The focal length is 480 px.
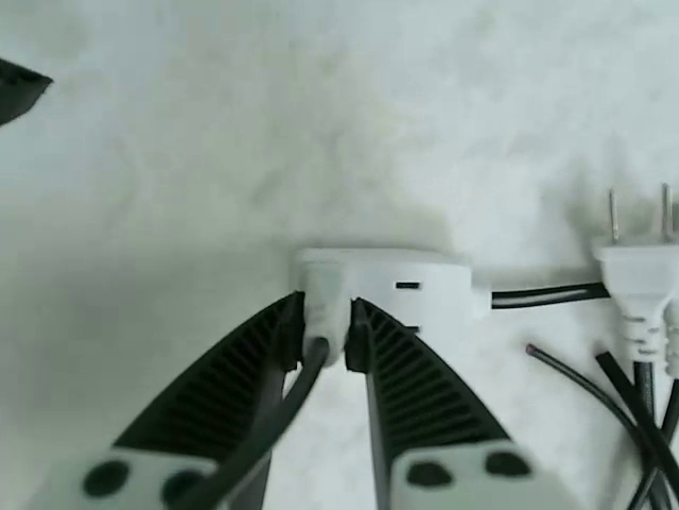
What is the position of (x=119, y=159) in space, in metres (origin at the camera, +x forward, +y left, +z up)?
(0.140, 0.062, 0.025)

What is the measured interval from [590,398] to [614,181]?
0.068m

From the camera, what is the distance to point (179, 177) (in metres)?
0.141

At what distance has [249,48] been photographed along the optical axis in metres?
0.139

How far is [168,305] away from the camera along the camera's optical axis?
0.144 m

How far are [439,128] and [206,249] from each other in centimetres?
7.8

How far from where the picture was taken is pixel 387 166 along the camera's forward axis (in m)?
0.143

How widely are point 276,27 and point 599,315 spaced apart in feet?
0.426

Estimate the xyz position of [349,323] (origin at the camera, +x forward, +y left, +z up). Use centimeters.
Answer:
(12.9, -0.4, -2.0)

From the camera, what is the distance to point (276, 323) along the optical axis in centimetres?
12.1

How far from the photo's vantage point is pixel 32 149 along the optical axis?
5.44 inches

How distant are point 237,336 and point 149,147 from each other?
6.5 cm

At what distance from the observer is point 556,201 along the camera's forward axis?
0.145m

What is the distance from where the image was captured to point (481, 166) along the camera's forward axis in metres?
0.144

